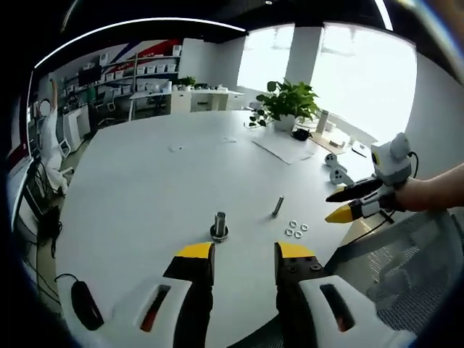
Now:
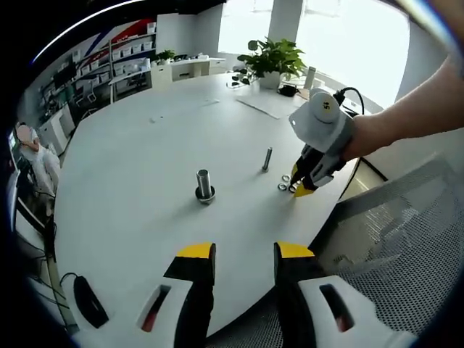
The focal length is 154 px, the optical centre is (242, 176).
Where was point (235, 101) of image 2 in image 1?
[251, 142]
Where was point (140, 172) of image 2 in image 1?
[155, 199]
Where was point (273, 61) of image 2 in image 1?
[290, 104]
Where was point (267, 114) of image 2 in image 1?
[280, 159]
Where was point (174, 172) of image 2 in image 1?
[189, 206]
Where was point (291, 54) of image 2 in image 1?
[306, 98]
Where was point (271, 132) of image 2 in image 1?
[283, 177]
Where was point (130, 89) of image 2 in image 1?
[149, 108]
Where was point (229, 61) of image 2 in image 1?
[247, 96]
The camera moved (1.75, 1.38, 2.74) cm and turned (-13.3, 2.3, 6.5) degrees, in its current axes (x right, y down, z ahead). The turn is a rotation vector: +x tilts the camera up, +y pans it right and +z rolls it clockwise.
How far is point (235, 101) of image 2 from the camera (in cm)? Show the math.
In image 1: (251, 142)
Lens distortion: too large to triangulate
Estimated depth: about 62.8 cm
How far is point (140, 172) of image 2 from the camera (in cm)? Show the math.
In image 1: (155, 199)
Lens distortion: too large to triangulate
Estimated depth: about 30.4 cm
